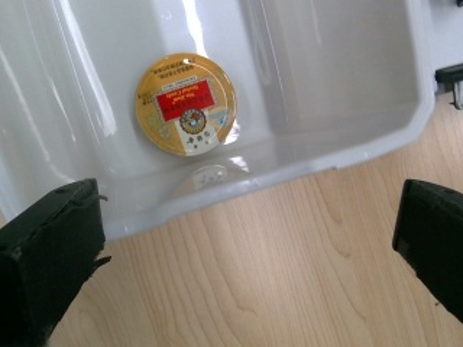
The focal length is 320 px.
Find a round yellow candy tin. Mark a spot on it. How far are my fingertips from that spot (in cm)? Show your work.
Where the fingertips would meet: pixel (247, 191), depth ≈ 11.2 cm
Round yellow candy tin: pixel (185, 96), depth ≈ 21.3 cm
Ahead = object depth − fingertip depth = 21.3 − 11.2 = 10.1 cm
Right of the fingertips ≈ -3.3 cm
Down from the fingertips ≈ -5.9 cm
Distance = √(ahead² + right² + down²) = √(10.1² + (-3.3)² + (-5.9)²) = 12.2 cm
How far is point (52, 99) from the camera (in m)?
0.220
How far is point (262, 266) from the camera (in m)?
0.263
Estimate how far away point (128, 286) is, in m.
0.244
